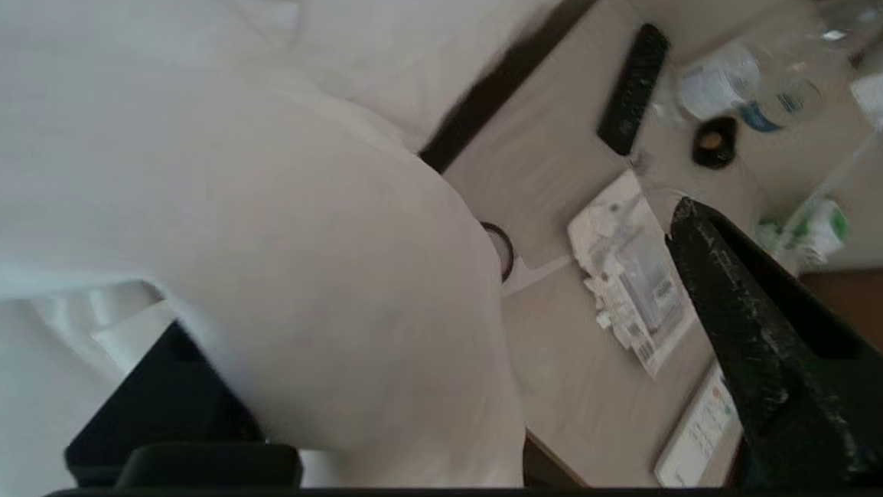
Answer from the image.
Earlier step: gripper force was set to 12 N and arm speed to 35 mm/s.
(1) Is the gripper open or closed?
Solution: It is open.
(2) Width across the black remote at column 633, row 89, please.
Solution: about 0.043 m
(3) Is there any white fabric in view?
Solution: Yes, white fabric fills much of the left side.
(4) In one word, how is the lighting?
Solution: Dim
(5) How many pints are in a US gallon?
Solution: 8 pints
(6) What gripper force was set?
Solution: 12 N
